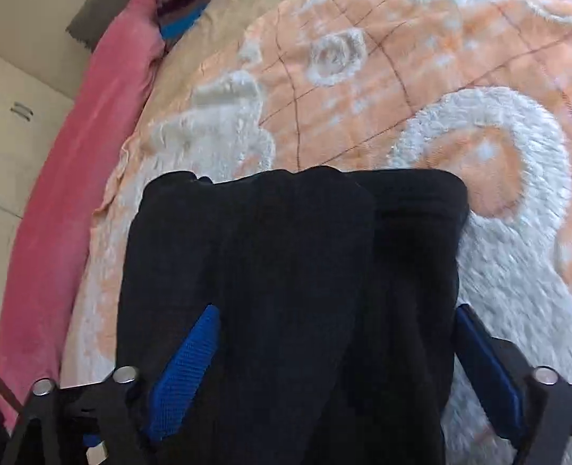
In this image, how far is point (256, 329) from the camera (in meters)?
0.12

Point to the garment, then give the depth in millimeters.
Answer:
(286,296), 127 millimeters

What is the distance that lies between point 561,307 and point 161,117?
0.58 meters

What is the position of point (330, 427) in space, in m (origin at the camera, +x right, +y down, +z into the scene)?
(0.014, 0.074, 0.108)

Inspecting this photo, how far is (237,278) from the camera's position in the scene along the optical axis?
14.2 centimetres

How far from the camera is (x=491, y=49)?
13.2 cm

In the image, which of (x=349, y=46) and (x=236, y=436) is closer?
(x=236, y=436)

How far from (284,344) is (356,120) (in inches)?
5.47

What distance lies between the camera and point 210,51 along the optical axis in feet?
1.68

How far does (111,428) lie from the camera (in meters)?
0.05

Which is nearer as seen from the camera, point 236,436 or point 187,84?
point 236,436

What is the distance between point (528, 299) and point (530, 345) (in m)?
0.02

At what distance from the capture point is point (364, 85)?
0.20m

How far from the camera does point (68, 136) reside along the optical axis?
2.154ft

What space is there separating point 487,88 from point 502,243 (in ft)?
0.27

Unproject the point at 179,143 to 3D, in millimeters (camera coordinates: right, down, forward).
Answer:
(-136, -108, 383)

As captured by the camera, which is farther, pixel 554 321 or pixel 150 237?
pixel 150 237

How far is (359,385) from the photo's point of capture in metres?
0.11
